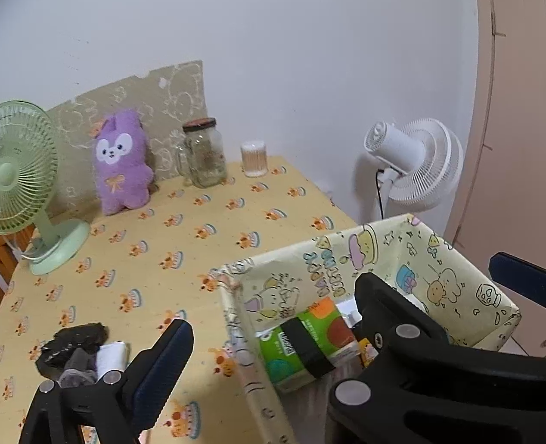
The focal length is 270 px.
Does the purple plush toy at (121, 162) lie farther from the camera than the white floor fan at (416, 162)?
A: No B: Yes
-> A: No
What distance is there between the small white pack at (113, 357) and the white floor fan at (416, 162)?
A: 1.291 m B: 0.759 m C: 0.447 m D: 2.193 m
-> B: 0.759 m
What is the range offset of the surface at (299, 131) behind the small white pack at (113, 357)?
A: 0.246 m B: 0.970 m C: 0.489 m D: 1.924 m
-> C: 0.489 m
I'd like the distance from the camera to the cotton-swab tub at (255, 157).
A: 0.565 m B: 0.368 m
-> A: 0.565 m
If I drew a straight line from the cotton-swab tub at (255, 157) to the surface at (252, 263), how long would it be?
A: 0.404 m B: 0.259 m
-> A: 0.404 m
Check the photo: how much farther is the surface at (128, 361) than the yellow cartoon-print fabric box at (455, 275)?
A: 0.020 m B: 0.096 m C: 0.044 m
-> C: 0.044 m
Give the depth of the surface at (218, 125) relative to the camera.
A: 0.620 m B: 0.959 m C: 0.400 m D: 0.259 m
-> A: 0.620 m
